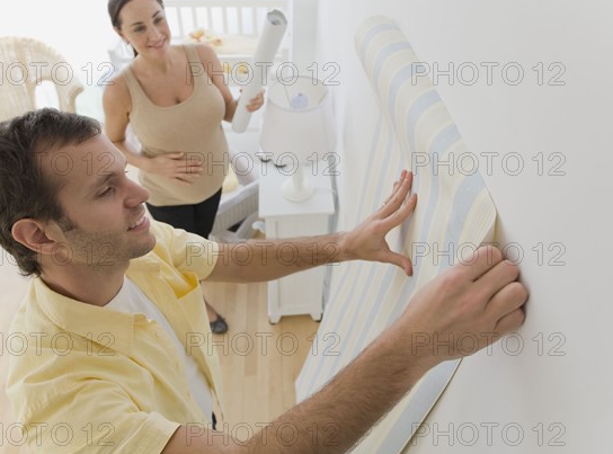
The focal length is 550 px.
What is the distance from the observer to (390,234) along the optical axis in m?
1.24

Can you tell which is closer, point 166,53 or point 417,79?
point 417,79

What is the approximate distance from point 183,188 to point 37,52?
160 cm

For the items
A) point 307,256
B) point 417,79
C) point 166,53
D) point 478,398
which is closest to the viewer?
point 478,398

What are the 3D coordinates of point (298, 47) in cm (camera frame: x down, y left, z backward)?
(-102, 5, -312)

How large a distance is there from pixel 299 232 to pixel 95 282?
1.21 metres

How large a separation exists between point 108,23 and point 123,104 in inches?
79.5

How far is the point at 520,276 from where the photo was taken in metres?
0.73

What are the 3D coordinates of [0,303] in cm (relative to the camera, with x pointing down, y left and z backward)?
(37, 150, -266)

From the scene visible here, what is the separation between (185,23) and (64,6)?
0.77m

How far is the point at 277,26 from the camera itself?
1.73 m

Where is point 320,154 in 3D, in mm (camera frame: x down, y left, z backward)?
(-264, -51, -2008)

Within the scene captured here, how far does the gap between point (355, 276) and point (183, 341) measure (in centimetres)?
49

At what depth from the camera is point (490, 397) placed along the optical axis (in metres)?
0.80

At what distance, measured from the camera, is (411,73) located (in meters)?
1.03

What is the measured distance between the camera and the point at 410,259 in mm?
1093

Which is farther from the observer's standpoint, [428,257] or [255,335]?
[255,335]

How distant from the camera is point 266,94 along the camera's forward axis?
2.22m

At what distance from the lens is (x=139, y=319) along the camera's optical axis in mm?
1115

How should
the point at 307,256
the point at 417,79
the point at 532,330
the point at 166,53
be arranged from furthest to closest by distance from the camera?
the point at 166,53 → the point at 307,256 → the point at 417,79 → the point at 532,330

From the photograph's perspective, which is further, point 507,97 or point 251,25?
point 251,25

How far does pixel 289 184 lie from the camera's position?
223 cm

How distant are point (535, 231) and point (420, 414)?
480 mm
